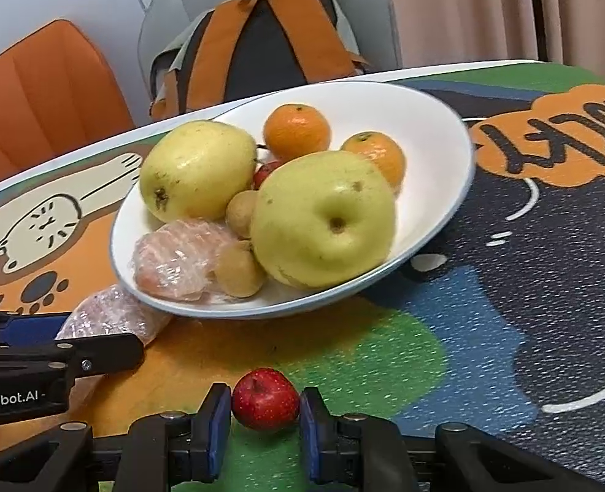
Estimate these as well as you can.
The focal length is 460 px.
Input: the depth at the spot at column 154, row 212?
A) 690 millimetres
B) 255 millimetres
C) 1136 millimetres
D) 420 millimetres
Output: B) 255 millimetres
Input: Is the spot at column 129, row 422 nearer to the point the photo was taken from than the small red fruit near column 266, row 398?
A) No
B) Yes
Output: A) No
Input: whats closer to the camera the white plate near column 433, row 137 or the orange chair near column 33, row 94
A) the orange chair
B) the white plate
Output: B) the white plate
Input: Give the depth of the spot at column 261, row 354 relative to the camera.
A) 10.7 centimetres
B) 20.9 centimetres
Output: B) 20.9 centimetres
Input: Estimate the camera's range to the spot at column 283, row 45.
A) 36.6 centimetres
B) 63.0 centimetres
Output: B) 63.0 centimetres
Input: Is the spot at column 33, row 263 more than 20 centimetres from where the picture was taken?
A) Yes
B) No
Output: A) Yes
